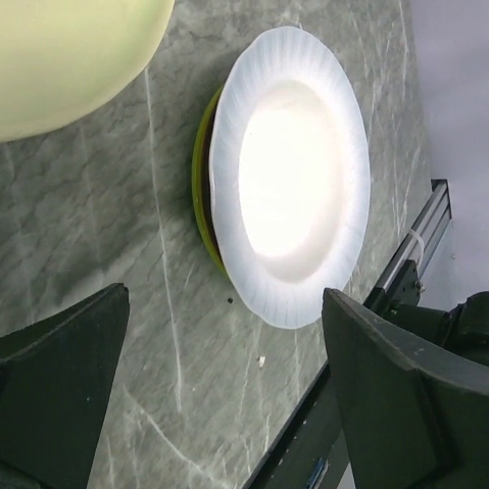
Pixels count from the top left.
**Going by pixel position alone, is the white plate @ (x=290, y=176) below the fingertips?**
no

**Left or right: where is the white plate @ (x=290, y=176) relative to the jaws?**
right

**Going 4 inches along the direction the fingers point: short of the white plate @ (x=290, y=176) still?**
yes

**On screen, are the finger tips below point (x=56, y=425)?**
no

